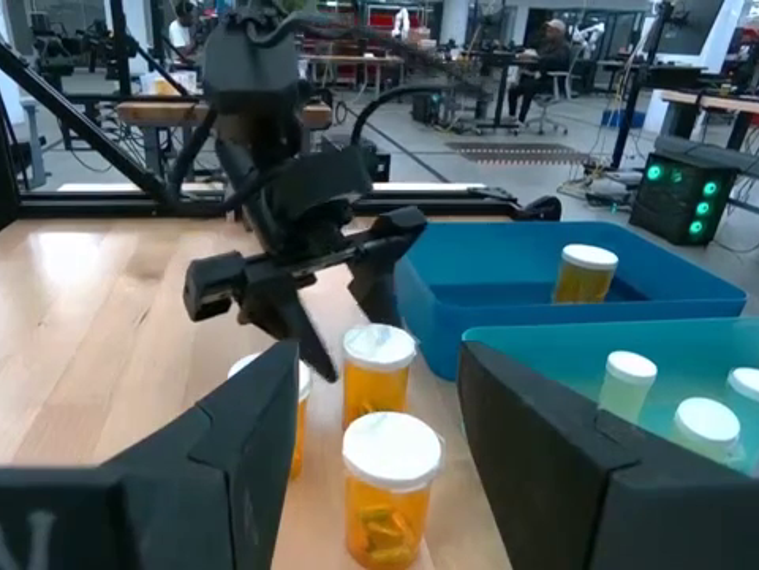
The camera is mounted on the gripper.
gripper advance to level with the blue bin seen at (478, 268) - 0.400 m.
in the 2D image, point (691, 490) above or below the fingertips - Below.
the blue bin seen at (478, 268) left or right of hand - Right.
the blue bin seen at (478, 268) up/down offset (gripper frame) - 0.111 m down.
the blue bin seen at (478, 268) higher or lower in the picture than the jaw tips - Higher.
